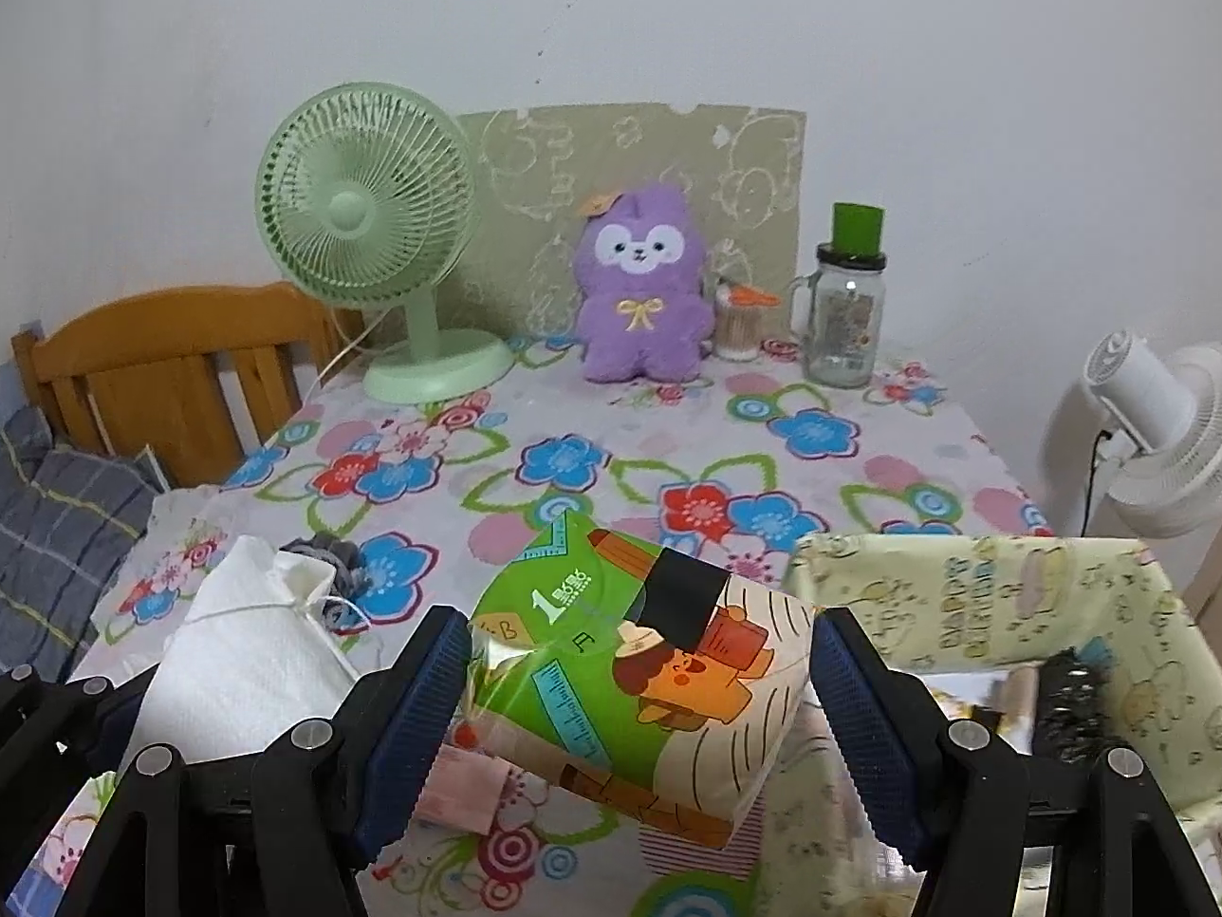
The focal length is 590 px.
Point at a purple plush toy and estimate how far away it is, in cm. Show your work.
Pixel: (638, 289)
Opposite edges: (577, 285), (703, 282)
Apparent size = sqrt((703 - 577)^2 + (285 - 282)^2) = 126 px
Actual size ≈ 13.0 cm
Depth = focal length * actual size / apparent size = 590 * 13.0 / 126 = 60.9 cm
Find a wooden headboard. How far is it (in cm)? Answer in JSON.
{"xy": [169, 356], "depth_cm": 70.0}
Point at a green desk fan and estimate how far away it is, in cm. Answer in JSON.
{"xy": [369, 215], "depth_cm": 42.1}
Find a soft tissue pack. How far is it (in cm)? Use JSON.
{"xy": [644, 669], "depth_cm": 11.0}
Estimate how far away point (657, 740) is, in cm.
9.8
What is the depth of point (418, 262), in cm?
47.0
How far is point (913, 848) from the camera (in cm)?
6.0
